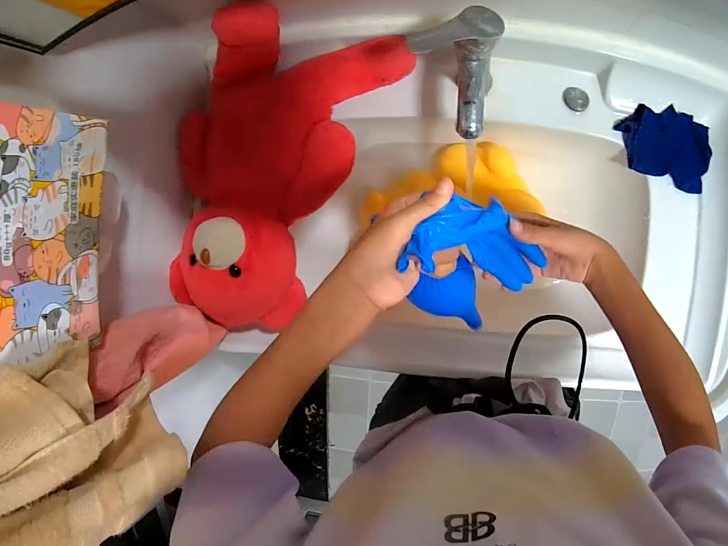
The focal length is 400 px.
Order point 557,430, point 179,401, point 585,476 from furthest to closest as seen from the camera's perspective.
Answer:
point 179,401 > point 557,430 > point 585,476

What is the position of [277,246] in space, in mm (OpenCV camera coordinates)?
(-109, -33, 486)

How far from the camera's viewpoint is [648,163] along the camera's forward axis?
410 mm

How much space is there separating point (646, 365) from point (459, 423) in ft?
0.595

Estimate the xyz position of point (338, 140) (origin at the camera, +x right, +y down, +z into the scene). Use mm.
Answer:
(-33, -158, 453)

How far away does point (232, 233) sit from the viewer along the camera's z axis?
46.3cm

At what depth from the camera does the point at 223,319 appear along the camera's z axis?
493 millimetres

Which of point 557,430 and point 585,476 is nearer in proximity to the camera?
point 585,476

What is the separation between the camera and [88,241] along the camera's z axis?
28.4 centimetres

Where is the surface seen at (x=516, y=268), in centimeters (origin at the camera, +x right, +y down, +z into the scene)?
(14.5, -0.6, 35.7)

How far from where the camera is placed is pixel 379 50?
0.446 m

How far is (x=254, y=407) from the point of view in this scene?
295 mm

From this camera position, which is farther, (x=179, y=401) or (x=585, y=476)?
(x=179, y=401)

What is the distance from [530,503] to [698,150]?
1.711ft

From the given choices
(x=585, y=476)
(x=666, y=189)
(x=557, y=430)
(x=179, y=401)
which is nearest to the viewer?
(x=585, y=476)

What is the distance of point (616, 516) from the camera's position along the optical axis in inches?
6.73

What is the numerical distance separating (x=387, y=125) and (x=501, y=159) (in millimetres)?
189

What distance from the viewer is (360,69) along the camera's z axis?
1.456 feet

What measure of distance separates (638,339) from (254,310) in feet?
1.449

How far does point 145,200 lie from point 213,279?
0.148m

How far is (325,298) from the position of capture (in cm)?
29.1

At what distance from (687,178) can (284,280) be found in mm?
577

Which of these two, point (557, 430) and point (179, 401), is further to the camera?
point (179, 401)
